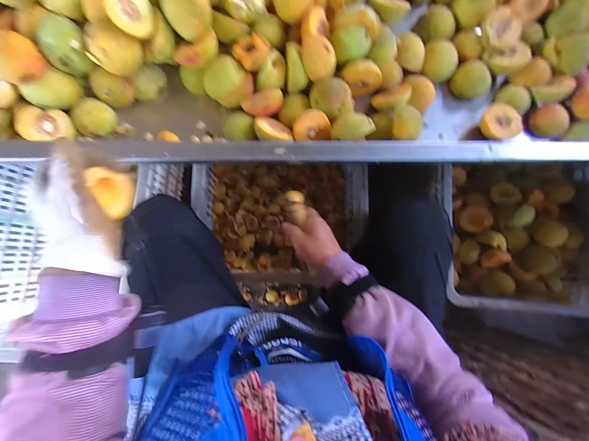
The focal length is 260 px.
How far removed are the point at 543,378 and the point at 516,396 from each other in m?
0.10

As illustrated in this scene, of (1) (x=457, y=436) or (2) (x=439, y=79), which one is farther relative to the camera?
(2) (x=439, y=79)

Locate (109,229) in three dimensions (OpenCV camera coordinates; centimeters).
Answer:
(-18.9, 0.9, 27.0)

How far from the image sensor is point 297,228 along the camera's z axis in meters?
0.39

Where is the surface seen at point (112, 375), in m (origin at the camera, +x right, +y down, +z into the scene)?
(-0.177, 0.151, 0.258)

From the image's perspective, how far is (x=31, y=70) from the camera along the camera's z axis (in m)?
0.33

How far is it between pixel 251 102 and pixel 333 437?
383 millimetres

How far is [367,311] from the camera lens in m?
0.31

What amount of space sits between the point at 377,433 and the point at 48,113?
535 mm

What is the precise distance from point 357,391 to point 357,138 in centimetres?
31.2

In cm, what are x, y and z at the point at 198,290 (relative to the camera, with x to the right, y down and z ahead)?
(-12.5, 9.2, 34.6)

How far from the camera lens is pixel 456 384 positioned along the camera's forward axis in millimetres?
258

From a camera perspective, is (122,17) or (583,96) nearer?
(122,17)

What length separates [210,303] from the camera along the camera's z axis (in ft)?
1.18

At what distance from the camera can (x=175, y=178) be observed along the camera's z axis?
2.380 ft

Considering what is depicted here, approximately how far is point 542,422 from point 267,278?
45.4 centimetres

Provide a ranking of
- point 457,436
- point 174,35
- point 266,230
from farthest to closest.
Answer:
point 266,230 > point 174,35 > point 457,436

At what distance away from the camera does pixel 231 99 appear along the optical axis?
1.251 feet

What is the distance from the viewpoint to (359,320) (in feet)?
1.05

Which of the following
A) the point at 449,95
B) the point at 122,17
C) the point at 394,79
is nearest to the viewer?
the point at 122,17

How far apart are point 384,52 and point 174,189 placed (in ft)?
1.91

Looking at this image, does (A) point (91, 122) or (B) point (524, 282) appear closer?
(A) point (91, 122)

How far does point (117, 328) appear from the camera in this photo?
9.88 inches
